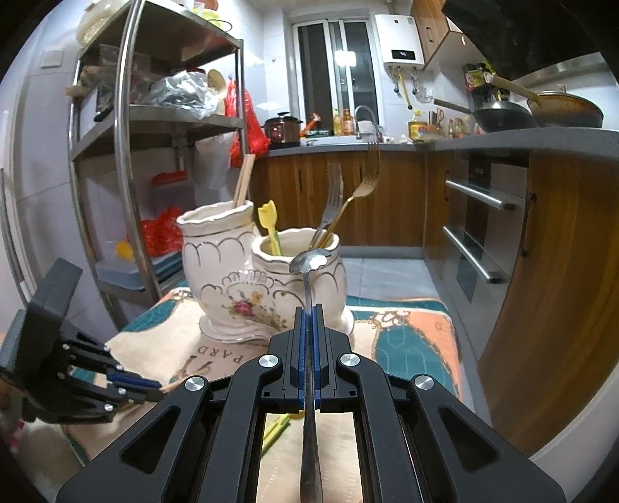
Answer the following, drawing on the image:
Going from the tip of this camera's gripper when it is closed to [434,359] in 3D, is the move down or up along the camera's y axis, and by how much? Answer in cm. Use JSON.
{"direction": "down", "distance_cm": 7.0}

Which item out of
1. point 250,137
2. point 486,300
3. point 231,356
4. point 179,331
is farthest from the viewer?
point 250,137

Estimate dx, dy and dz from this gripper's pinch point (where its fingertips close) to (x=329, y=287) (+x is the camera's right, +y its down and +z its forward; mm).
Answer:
(16, -9, 74)

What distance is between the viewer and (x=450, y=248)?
963 millimetres

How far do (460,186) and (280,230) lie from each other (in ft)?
4.18

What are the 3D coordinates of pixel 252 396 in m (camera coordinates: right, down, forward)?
(-0.017, 0.042, 0.062)

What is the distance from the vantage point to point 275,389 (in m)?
0.07

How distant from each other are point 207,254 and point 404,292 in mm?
1212

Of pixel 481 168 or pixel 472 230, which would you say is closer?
pixel 481 168

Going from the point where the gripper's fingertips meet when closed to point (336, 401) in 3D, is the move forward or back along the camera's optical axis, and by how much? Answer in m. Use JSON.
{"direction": "back", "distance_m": 0.061}

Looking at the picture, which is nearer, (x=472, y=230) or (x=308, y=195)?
(x=472, y=230)

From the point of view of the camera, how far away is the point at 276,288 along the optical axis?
0.20 m

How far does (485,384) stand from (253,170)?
5.724ft

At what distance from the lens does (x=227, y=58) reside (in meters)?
1.07

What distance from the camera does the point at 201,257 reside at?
0.669 ft

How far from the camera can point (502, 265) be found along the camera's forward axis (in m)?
0.50

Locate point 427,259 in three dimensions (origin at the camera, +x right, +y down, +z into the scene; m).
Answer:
(0.763, 0.026, 1.420)

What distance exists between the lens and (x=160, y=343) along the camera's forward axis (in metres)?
0.25

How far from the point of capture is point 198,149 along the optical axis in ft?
2.90

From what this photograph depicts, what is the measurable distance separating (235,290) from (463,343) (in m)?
0.87

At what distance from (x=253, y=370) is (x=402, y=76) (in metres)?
2.25

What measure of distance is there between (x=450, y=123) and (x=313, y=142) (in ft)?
3.66

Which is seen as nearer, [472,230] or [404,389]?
[404,389]

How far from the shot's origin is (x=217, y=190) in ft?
4.06

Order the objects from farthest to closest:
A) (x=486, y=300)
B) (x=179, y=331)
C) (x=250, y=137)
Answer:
(x=250, y=137) → (x=486, y=300) → (x=179, y=331)

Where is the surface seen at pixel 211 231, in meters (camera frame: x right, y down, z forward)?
(-0.088, -0.022, 0.199)

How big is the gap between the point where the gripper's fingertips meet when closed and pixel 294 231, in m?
0.14
